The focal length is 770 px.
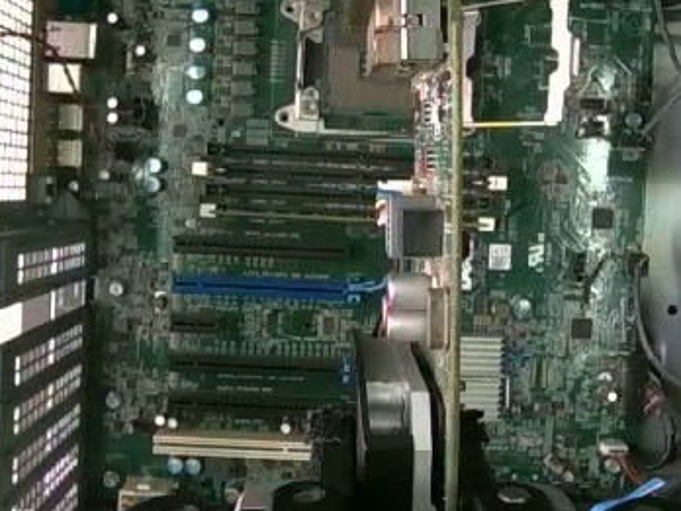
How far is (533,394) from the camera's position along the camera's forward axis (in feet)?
1.335

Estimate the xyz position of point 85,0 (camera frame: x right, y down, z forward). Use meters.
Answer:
(-0.129, -0.129, 0.384)

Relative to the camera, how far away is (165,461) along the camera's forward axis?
1.346 ft

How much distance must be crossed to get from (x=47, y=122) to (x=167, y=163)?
61 mm

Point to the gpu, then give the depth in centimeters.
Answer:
[449, 222], 13.9 centimeters

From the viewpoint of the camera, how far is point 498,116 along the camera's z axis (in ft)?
1.292

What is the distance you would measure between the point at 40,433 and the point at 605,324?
0.280m

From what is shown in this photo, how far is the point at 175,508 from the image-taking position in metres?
0.104

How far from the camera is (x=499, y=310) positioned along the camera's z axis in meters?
0.402

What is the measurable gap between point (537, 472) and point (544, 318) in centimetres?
8.2

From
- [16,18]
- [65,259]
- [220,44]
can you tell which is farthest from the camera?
[220,44]

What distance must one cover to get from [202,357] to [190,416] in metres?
0.032

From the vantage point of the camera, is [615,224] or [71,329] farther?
[615,224]

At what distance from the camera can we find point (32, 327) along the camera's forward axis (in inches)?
12.88

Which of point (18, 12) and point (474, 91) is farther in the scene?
point (474, 91)

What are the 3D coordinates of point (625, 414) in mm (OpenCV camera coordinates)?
(151, 83, 409)

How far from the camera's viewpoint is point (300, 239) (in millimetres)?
398

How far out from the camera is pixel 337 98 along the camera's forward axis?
1.284 feet

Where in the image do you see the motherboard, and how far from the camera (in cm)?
[572,181], 39.7 cm
